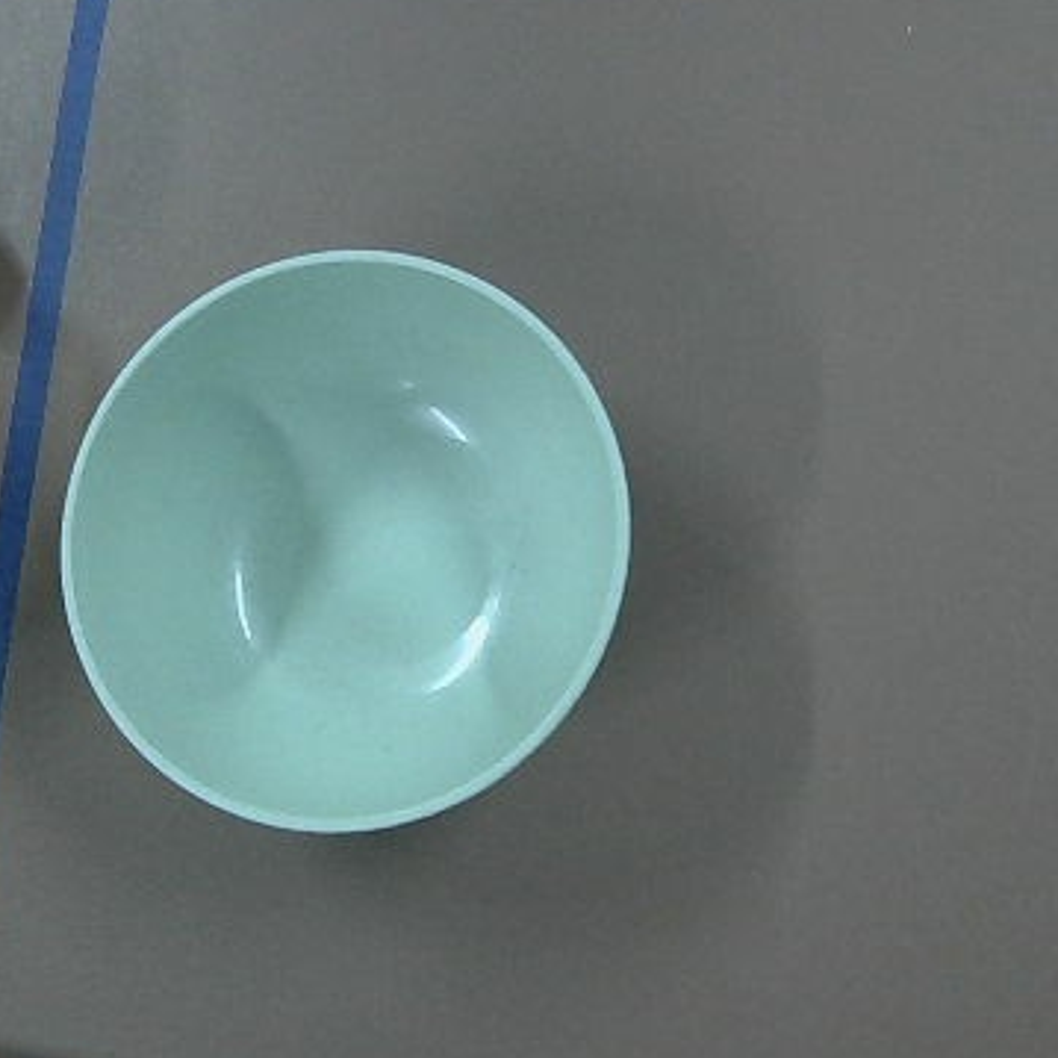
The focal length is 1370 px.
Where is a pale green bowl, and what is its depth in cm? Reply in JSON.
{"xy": [346, 534], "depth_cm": 36.7}
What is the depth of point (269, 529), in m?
0.367
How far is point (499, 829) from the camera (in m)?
0.353
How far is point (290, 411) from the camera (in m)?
0.361
